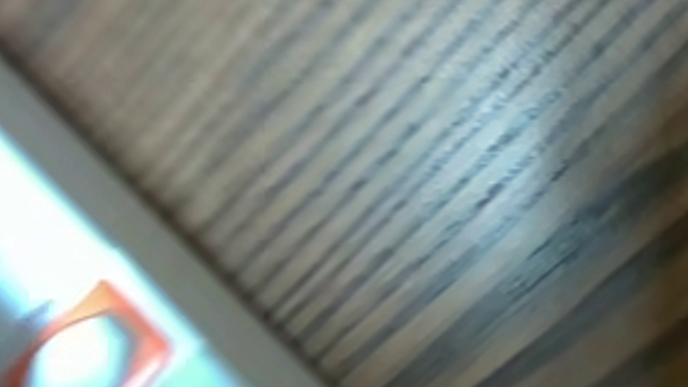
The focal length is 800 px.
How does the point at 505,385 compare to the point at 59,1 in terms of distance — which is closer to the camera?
the point at 505,385

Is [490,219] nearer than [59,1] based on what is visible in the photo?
Yes

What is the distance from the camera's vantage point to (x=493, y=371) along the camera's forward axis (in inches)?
4.46

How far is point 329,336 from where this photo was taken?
12.2 centimetres

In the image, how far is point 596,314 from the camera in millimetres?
108

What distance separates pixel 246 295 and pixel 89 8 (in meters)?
0.05

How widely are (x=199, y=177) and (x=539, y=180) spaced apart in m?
0.05

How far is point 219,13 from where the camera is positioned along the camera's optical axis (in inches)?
4.95

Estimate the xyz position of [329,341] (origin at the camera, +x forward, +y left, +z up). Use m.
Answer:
(0.122, 0.002, -0.023)

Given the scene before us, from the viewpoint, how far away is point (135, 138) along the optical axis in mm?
132

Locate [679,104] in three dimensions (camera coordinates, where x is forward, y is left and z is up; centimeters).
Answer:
(10.3, -4.5, 1.2)

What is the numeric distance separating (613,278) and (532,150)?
21 mm

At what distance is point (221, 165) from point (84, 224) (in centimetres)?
2.3

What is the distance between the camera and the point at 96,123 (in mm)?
134

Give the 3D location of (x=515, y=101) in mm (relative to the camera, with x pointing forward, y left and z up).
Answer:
(110, -24, 13)

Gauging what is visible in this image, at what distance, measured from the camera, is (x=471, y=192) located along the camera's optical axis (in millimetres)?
113

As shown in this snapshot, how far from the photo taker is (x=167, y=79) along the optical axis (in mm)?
130

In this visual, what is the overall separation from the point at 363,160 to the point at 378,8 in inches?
0.88

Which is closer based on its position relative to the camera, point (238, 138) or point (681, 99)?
point (681, 99)

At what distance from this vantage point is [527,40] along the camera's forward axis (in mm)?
109
